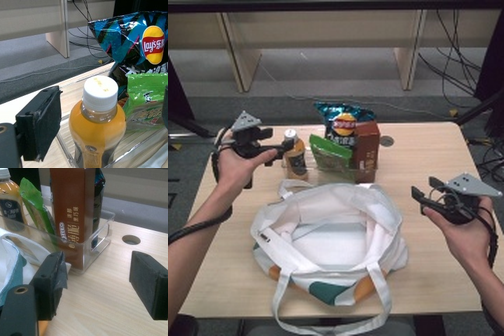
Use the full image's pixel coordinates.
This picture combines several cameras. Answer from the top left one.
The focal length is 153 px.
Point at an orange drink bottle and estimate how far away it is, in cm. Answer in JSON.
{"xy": [98, 122], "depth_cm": 13.6}
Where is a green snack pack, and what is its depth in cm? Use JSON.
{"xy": [157, 101], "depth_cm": 18.7}
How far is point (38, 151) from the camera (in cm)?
6.9
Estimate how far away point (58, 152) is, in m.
0.254
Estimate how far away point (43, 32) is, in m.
1.405
